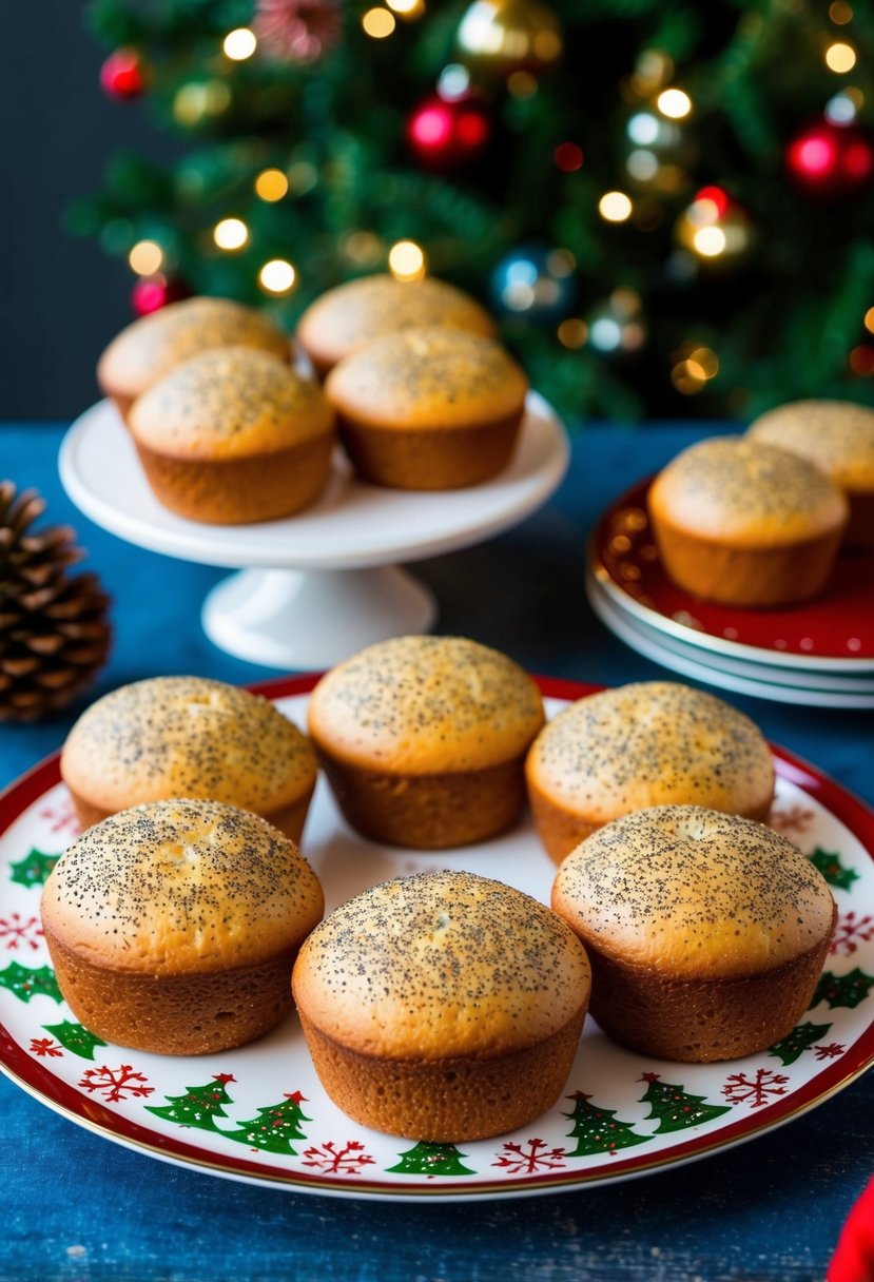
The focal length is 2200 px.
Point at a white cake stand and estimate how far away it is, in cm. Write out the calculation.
Position in the image: (316, 546)
Endpoints: (97, 523), (551, 492)
Apparent size = sqrt((551 - 97)^2 + (523 - 492)^2) = 455 px
Actual size ≈ 20.9 cm
Depth = focal length * actual size / apparent size = 2200 * 20.9 / 455 = 101.1 cm
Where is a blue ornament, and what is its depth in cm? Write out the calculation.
Position in the image: (535, 284)
Endpoints: (489, 287), (576, 280)
Apparent size = sqrt((576 - 489)^2 + (287 - 280)^2) = 87 px
Actual size ≈ 5.3 cm
Depth = focal length * actual size / apparent size = 2200 * 5.3 / 87 = 134.0 cm
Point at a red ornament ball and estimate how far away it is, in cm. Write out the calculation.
Position in the image: (449, 131)
Endpoints: (409, 147), (489, 113)
Apparent size = sqrt((489 - 409)^2 + (147 - 113)^2) = 87 px
Actual size ≈ 5.1 cm
Depth = focal length * actual size / apparent size = 2200 * 5.1 / 87 = 129.0 cm
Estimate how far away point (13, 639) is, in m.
0.960
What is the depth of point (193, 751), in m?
0.831
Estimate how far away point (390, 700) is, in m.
0.865
